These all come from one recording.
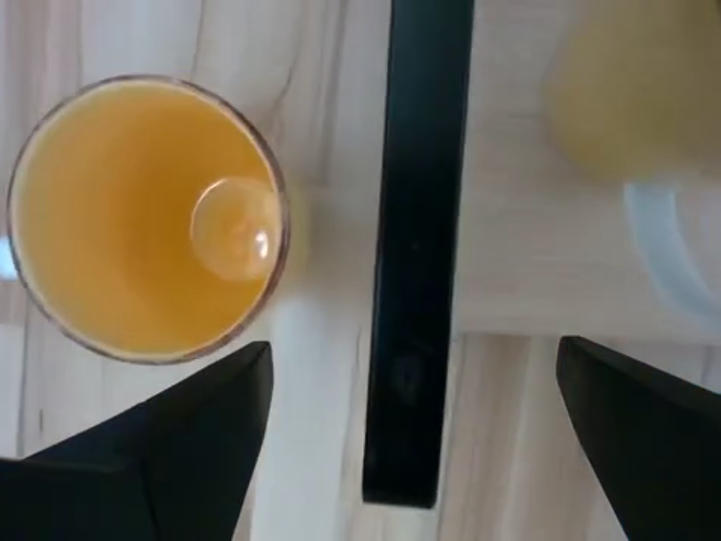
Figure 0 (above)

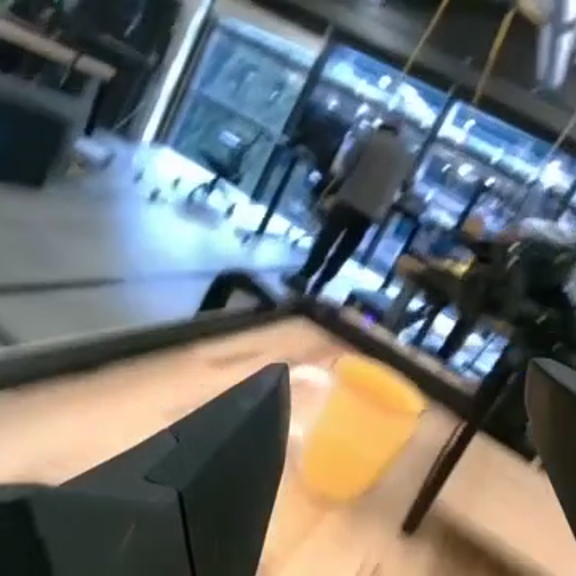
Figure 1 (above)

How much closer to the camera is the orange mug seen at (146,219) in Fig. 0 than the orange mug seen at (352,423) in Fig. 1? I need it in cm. 21.3 cm
